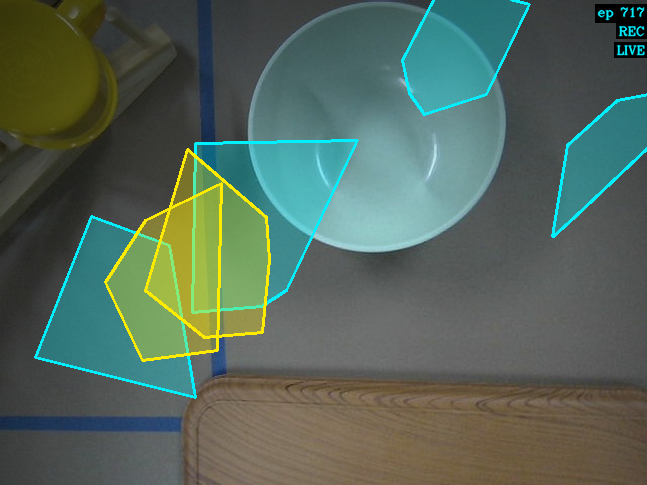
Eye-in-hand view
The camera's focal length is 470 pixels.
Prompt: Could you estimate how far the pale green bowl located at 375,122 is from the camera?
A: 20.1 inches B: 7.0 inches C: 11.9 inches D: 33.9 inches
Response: C: 11.9 inches

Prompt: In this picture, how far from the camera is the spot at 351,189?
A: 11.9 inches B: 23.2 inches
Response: A: 11.9 inches

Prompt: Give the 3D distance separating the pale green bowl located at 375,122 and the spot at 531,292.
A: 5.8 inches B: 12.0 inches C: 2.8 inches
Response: A: 5.8 inches

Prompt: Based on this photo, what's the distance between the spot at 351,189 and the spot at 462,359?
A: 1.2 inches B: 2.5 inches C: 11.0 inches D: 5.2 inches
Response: D: 5.2 inches

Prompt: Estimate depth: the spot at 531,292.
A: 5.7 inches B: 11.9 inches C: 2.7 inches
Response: B: 11.9 inches

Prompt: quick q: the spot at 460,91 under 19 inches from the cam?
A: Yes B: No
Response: A: Yes

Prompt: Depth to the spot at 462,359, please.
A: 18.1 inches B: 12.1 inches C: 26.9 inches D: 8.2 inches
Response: B: 12.1 inches

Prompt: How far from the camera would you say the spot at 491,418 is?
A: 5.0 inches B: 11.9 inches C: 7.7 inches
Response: B: 11.9 inches

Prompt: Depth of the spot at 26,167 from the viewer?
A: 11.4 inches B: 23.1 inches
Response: A: 11.4 inches

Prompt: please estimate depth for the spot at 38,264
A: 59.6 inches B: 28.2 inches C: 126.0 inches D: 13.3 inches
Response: D: 13.3 inches

